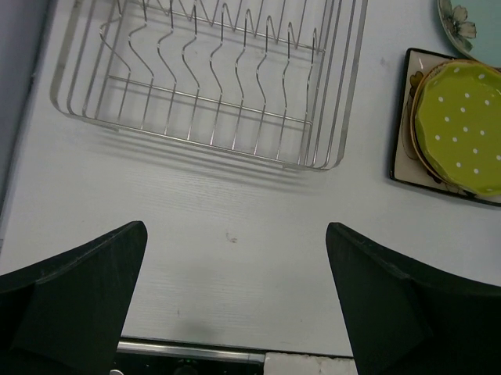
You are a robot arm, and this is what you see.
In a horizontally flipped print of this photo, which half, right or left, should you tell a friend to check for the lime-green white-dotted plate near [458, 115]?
left
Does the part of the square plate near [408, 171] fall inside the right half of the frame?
yes
